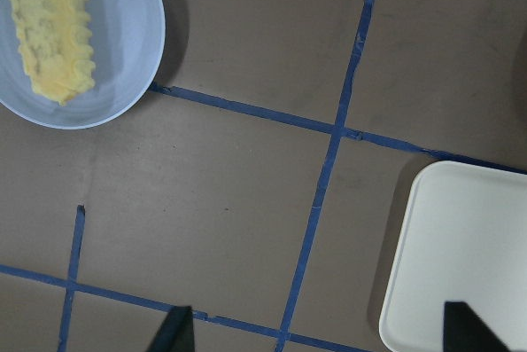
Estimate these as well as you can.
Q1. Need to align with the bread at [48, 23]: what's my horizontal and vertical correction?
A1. You'd go 222 mm left and 158 mm up.

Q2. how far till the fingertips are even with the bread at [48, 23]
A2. 221 mm.

